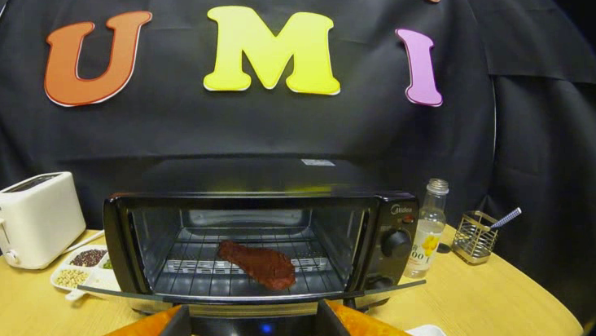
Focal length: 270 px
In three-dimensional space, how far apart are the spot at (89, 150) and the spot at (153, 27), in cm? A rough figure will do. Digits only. 37
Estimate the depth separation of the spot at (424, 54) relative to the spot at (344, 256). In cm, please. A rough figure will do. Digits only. 35
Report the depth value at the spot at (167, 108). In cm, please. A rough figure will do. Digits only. 51
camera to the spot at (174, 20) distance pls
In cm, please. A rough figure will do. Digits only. 49
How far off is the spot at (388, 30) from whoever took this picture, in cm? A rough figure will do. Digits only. 63
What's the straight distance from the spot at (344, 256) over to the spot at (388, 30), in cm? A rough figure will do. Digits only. 70
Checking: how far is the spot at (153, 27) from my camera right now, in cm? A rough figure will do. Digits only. 48
